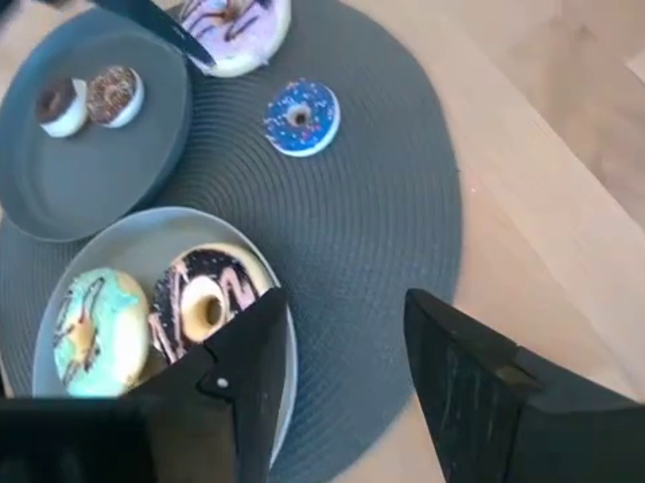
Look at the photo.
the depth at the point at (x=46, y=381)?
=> ~29.2 cm
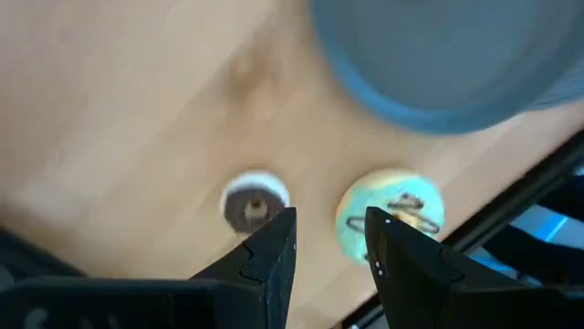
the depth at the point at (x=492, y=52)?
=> ~20.2 cm
